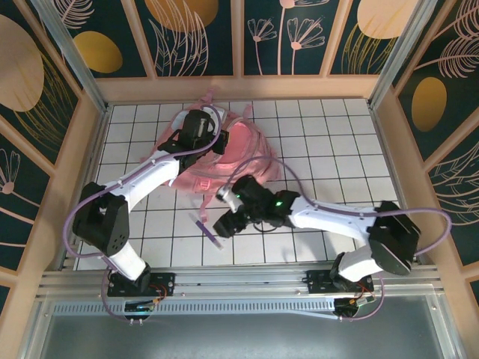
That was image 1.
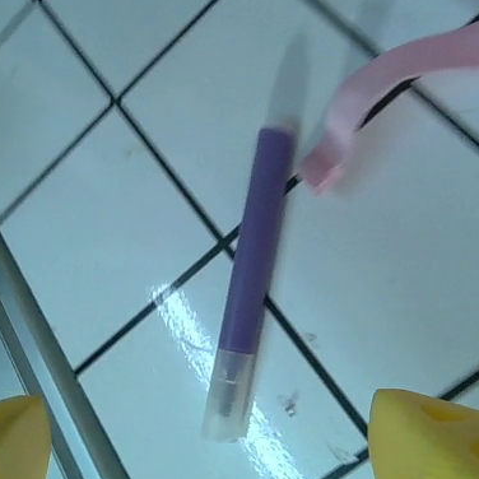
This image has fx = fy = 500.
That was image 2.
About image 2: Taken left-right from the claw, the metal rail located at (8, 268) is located 0.105 m left.
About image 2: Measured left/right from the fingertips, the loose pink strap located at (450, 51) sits 0.097 m right.
